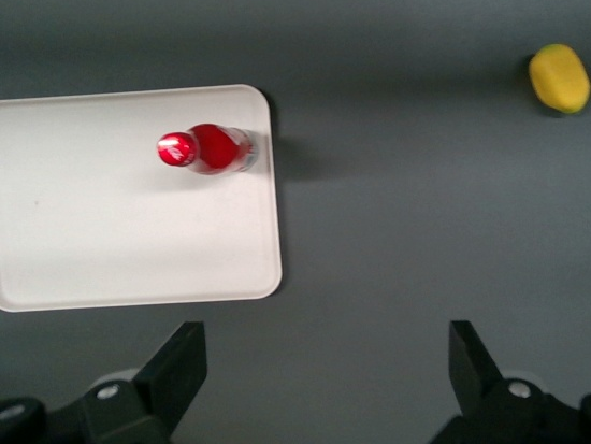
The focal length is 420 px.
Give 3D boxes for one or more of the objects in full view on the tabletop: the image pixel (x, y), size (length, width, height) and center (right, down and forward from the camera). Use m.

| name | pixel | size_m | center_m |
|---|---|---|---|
| yellow mango | [558, 76] | [0.080, 0.050, 0.049] | [0.303, -0.163, 0.440] |

